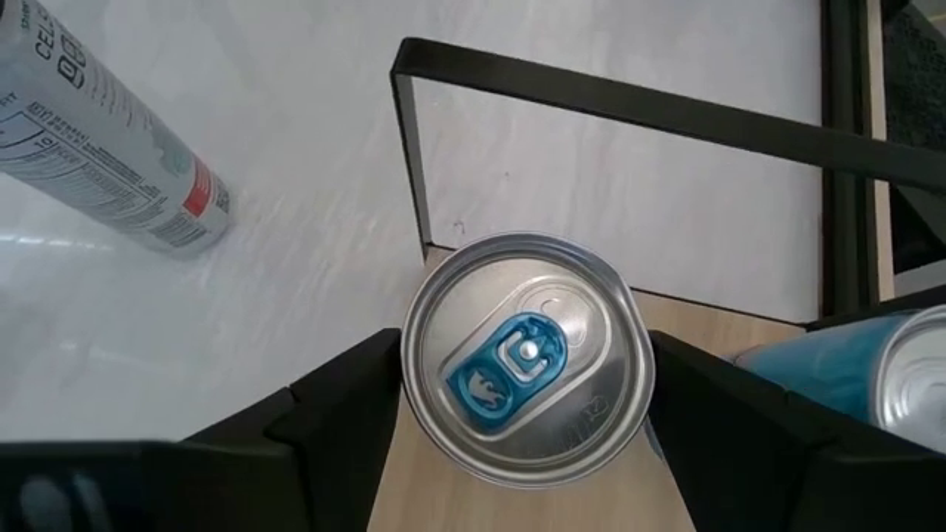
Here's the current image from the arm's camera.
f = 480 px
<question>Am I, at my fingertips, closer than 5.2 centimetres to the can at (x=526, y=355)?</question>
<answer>yes</answer>
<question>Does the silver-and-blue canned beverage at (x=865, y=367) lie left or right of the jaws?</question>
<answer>right</answer>
